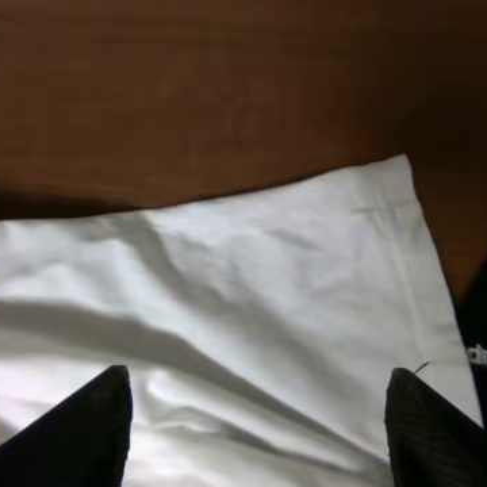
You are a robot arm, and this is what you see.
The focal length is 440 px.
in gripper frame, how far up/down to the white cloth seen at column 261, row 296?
55mm down.

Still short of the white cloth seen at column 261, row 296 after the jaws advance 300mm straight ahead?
No.

